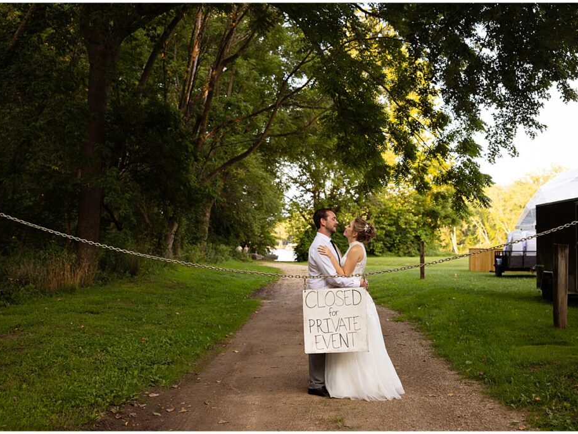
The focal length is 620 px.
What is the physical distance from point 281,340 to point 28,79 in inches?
368

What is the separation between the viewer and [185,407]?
6678mm

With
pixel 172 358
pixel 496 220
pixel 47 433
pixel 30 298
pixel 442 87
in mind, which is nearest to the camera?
pixel 47 433

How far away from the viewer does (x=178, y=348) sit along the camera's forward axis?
32.6ft

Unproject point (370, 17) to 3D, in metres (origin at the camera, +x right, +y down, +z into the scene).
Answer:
(2.33, -5.73, 17.91)

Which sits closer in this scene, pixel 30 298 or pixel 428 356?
pixel 428 356

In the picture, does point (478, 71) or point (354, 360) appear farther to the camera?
point (478, 71)

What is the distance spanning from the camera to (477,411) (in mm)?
6419

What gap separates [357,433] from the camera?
18.3ft

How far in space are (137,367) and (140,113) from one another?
11.2 metres

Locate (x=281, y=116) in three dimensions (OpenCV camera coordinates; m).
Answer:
(-0.33, -4.41, 27.22)

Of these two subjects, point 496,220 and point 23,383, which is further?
point 496,220

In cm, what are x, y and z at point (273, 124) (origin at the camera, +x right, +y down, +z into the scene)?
(-67, -409, 2748)

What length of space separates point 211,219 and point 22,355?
3507 centimetres

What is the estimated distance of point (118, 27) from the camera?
16040 millimetres

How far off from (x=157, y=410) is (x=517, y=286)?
17.7 meters

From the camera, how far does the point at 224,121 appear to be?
80.8 feet

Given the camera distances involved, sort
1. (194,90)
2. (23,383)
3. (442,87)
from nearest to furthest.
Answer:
(23,383), (442,87), (194,90)

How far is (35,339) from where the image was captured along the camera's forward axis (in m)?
9.69

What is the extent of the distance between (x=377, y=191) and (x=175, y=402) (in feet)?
52.6

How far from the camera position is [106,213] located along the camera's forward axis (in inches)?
912

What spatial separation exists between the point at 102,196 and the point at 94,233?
122 centimetres

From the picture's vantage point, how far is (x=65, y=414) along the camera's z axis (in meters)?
6.21
